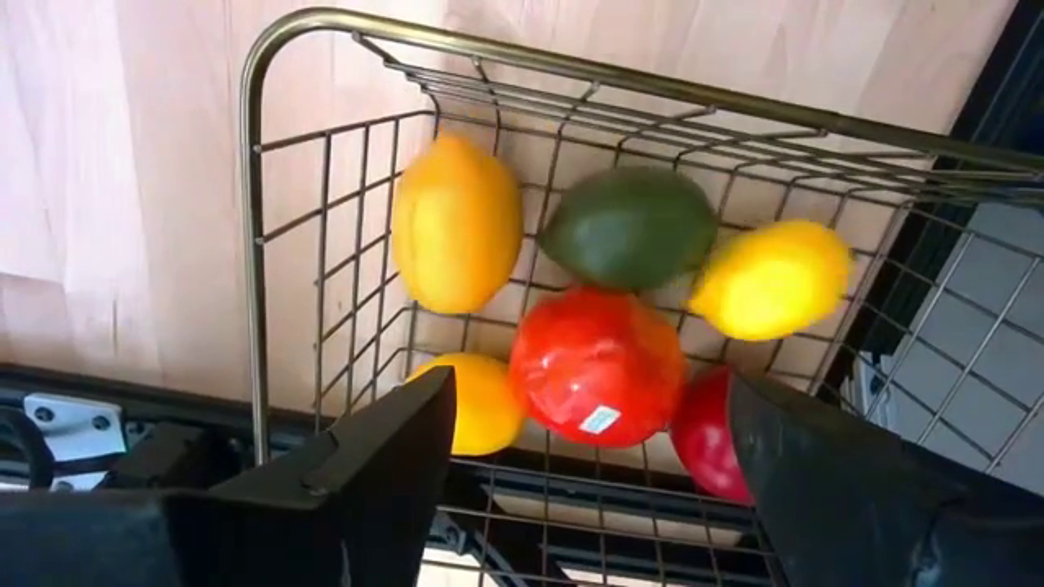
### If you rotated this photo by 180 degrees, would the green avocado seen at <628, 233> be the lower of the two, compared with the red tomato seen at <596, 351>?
yes

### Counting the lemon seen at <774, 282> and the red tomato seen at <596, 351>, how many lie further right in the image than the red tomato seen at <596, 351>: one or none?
one

